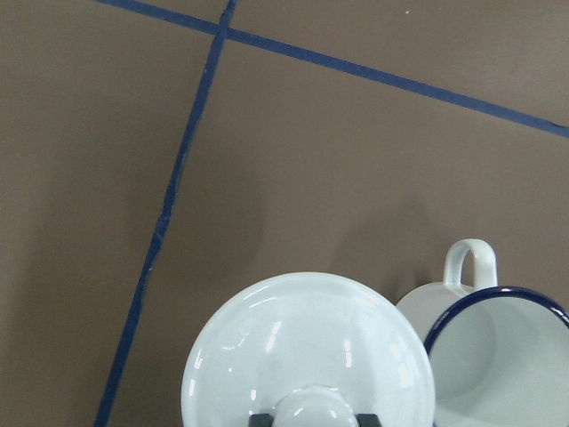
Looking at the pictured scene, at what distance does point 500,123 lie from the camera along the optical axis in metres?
0.356

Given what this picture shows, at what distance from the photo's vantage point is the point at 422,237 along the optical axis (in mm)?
348

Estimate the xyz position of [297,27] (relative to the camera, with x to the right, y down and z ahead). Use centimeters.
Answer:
(1.1, -16.1, 35.2)

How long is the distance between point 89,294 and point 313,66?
10.38 inches

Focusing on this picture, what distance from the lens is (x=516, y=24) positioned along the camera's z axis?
0.362 m

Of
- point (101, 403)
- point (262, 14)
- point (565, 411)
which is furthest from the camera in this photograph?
point (262, 14)

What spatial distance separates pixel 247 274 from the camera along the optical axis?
0.340 m

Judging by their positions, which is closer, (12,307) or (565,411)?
(565,411)

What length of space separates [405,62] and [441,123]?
6.0 centimetres

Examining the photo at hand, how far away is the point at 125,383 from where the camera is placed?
32.8 cm

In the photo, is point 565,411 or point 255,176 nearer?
point 565,411

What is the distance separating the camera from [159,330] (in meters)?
0.332

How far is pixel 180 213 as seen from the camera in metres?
0.339

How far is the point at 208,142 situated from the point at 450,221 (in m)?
0.213

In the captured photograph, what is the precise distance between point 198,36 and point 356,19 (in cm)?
13.5

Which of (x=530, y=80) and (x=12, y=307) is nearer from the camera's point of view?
(x=12, y=307)

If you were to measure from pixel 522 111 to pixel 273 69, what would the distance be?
8.59 inches

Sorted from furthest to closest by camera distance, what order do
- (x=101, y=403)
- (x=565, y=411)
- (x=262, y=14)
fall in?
(x=262, y=14) > (x=101, y=403) > (x=565, y=411)

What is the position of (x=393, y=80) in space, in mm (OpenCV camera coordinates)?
(93, -116, 353)

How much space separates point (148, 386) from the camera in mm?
329

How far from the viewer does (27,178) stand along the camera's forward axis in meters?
0.335

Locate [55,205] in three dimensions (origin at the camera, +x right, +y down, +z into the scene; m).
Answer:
(-0.186, -0.009, 0.335)

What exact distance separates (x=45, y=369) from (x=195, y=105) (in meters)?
0.243
